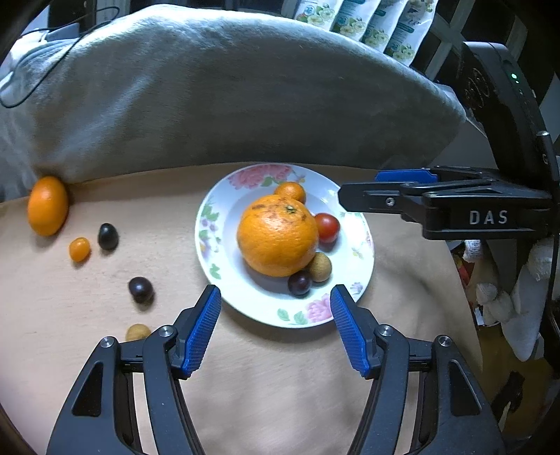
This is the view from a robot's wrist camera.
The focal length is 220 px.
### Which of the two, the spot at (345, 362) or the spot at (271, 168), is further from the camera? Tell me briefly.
It's the spot at (271, 168).

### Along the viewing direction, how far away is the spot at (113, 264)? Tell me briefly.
Around 17.3 centimetres.

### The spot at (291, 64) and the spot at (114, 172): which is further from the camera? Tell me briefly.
Probably the spot at (114, 172).

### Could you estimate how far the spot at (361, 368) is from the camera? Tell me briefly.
6.3 centimetres.

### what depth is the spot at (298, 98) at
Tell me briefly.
Roughly 19.1 centimetres from the viewpoint.

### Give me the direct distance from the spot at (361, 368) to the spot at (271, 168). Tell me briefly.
Best guess: 22.2 centimetres.

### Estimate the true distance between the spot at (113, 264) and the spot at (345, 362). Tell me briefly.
Close to 25.1 centimetres.

